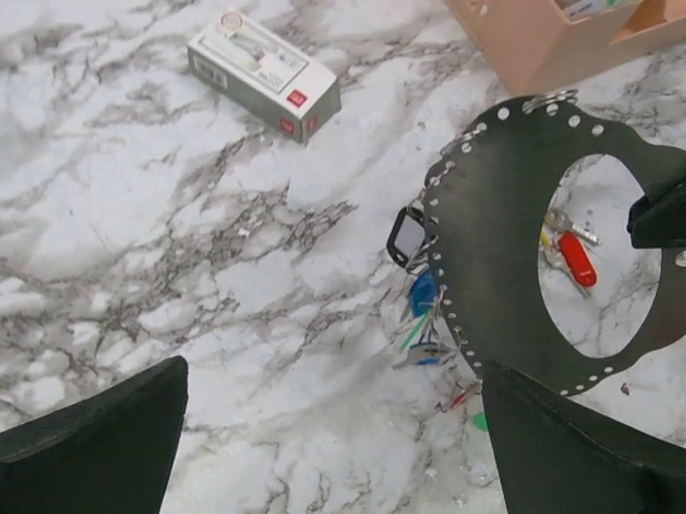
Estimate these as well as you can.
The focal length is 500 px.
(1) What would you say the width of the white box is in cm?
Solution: 6.1 cm
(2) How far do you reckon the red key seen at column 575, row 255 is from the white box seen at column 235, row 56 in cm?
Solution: 31.7 cm
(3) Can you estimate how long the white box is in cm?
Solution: 12.0 cm
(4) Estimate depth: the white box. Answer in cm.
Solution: 38.5 cm
